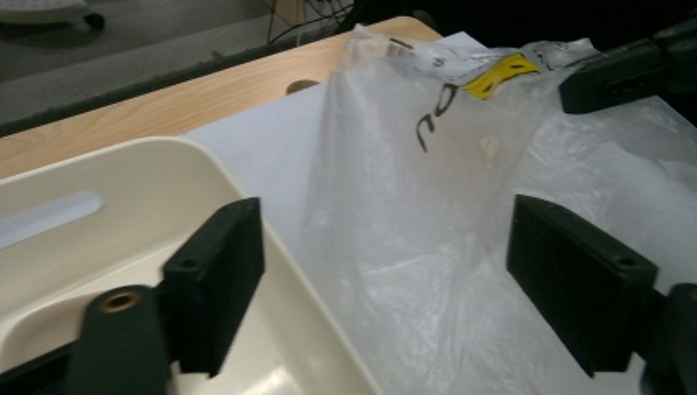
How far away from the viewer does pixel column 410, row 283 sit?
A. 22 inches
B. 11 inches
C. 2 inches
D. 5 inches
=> B. 11 inches
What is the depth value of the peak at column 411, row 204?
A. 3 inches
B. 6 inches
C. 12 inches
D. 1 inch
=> C. 12 inches
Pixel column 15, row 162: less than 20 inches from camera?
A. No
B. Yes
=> B. Yes
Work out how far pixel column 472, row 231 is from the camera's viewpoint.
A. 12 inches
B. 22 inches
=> A. 12 inches
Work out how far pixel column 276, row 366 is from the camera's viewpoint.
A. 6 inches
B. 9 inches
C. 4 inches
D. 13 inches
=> B. 9 inches
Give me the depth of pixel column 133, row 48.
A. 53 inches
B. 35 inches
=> A. 53 inches
